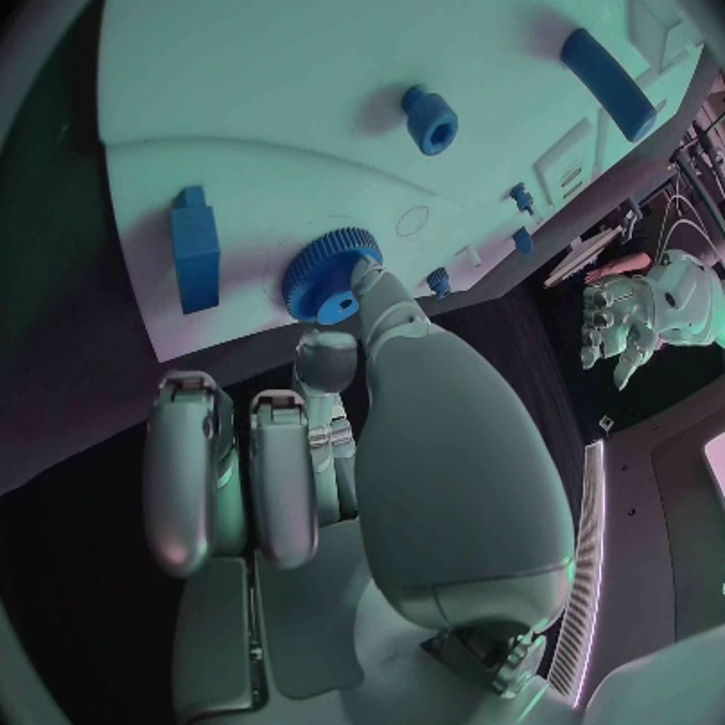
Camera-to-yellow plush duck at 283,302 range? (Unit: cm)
No yellow plush duck visible
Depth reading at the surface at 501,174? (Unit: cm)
12.5
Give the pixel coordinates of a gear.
329,275
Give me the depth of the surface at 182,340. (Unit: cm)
11.4
